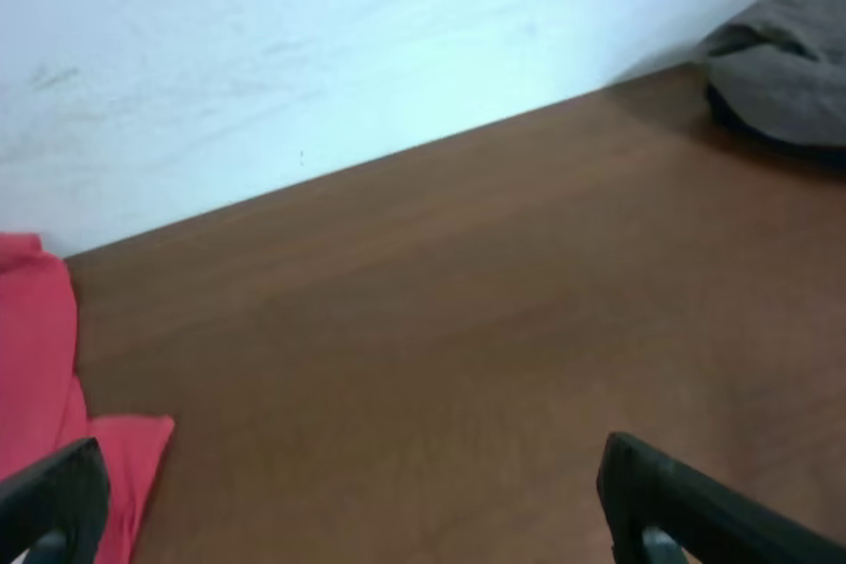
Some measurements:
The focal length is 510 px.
Sideways move to line up with the red shirt @ <27, 368>, please. In millimetres, please. Roughly is fine. Just the number. Count right as positive.
-266
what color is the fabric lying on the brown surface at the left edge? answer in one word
red
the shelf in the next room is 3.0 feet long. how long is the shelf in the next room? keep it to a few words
3.0 feet
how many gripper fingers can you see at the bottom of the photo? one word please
two
Tell me how much farther the gripper must advance to line up with the red shirt @ <27, 368>. In millimetres, please. Roughly is fine. Just the number.
262
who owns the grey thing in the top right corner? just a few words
can't tell from the photo
